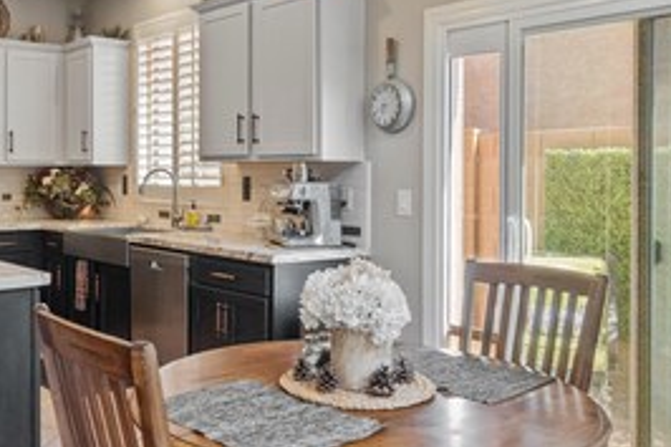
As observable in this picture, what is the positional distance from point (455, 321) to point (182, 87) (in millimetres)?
2576

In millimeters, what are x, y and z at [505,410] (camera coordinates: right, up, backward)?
(377, -427, -1905)

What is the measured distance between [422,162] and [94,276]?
7.97 feet

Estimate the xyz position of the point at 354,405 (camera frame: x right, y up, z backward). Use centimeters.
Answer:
(3, -41, -185)

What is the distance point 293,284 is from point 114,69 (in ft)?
9.14

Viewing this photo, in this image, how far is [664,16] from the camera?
317 cm

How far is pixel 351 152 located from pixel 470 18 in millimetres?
888

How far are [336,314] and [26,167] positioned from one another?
502 cm

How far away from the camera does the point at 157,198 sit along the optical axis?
5717mm

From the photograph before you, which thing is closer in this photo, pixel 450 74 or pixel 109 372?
pixel 109 372

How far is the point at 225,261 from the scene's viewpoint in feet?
13.4

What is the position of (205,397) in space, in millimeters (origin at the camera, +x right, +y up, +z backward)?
(-310, -409, -1854)

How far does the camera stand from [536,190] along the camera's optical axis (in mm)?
3568

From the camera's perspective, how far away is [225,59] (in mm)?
4545

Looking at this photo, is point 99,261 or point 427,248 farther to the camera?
point 99,261

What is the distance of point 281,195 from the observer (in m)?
4.22

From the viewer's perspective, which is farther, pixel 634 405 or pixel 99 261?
pixel 99 261

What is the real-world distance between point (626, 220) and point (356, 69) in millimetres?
1536

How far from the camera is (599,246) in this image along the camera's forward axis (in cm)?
339

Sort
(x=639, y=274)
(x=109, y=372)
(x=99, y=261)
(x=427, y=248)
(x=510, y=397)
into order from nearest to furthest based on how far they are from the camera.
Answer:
(x=109, y=372) < (x=510, y=397) < (x=639, y=274) < (x=427, y=248) < (x=99, y=261)

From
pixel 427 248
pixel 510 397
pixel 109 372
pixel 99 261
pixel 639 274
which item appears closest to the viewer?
pixel 109 372

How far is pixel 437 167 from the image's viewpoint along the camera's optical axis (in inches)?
151

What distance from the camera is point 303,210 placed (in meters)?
4.14
